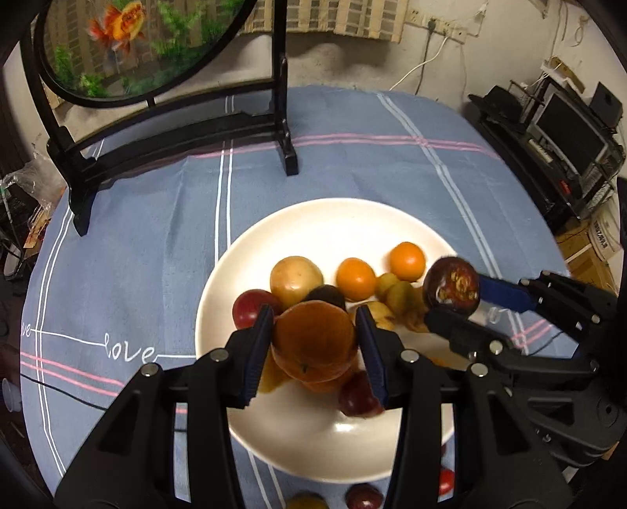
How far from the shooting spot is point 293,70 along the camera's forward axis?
0.748m

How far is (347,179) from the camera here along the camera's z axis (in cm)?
29.7

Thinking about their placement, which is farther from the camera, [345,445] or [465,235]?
[465,235]

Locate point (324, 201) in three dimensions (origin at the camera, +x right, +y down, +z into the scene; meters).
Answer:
(0.011, -0.046, 0.233)

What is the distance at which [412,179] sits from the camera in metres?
0.298

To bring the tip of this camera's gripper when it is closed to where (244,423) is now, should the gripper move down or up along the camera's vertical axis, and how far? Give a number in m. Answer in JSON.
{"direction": "down", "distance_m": 0.095}

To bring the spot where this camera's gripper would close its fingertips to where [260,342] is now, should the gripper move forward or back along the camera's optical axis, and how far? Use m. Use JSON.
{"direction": "back", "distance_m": 0.041}

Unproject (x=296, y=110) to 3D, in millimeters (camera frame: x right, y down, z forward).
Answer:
(-30, -245, 376)

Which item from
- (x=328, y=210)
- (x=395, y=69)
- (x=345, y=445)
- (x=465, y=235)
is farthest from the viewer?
(x=395, y=69)

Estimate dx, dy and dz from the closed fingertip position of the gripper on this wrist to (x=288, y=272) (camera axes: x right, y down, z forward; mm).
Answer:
(-20, -16, 59)

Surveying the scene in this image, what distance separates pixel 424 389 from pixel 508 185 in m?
0.445

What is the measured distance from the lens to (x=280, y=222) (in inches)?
8.76

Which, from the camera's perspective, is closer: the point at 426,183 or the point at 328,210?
the point at 328,210

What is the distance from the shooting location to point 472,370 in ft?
0.203

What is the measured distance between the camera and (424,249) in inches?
8.92

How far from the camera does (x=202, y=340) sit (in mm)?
160

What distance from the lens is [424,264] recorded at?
0.206 metres

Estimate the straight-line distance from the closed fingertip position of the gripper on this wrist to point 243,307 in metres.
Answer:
0.061

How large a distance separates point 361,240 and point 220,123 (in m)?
0.241

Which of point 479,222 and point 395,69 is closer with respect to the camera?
point 479,222

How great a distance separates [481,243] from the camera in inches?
10.03

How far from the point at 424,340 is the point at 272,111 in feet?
1.092

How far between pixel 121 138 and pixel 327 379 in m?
0.544

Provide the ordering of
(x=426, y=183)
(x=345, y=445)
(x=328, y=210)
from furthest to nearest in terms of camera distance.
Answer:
(x=426, y=183), (x=328, y=210), (x=345, y=445)

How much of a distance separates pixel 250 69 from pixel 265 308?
949 mm

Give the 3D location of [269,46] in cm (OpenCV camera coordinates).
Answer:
(-15.8, -73.3, 63.6)

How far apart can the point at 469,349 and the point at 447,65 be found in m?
1.210
